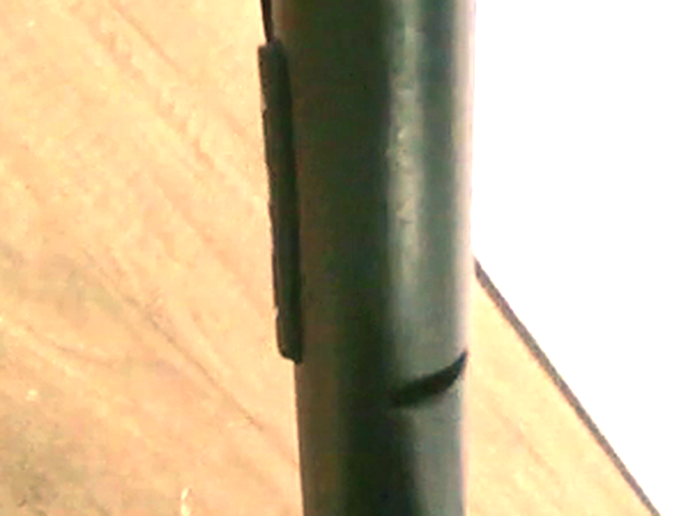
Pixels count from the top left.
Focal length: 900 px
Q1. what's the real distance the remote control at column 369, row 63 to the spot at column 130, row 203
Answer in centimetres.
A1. 26.1

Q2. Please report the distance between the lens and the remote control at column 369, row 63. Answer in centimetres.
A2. 5.6

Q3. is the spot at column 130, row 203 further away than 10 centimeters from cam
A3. Yep.

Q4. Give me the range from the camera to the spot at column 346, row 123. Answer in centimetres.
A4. 5.7

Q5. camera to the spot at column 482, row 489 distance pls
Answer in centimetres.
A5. 41.8

